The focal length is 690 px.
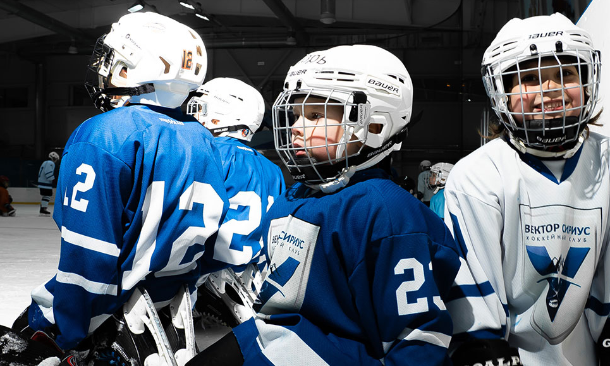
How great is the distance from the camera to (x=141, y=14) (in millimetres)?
2393

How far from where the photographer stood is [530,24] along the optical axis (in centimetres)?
171

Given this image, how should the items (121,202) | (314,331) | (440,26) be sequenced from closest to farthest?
1. (314,331)
2. (121,202)
3. (440,26)

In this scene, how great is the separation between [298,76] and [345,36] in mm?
18822

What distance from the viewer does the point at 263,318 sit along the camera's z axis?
5.25ft

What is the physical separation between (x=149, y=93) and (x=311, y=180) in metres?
0.94

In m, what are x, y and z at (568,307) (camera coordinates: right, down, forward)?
(0.63, 0.30, 1.65)

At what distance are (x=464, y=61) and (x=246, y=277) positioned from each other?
9.70 meters

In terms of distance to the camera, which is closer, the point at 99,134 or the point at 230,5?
the point at 99,134

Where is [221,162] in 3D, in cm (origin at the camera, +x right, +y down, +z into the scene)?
(-34, -8, 282)

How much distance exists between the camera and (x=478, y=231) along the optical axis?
1.72 m

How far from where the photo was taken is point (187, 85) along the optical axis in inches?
93.8

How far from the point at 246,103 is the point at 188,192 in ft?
5.28

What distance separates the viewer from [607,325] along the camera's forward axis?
169cm

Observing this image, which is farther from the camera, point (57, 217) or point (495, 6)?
point (495, 6)

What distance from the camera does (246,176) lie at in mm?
2884

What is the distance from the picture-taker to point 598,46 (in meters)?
2.48

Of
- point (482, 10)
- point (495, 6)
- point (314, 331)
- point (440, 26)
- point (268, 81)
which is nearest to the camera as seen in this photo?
point (314, 331)

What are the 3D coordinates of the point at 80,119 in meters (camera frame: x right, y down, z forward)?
(-7.31, -2.07, 22.35)

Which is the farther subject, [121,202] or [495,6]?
[495,6]

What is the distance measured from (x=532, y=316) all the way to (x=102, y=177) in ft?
4.06

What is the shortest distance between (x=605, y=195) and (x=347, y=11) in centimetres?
1573

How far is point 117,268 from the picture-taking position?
2.10m
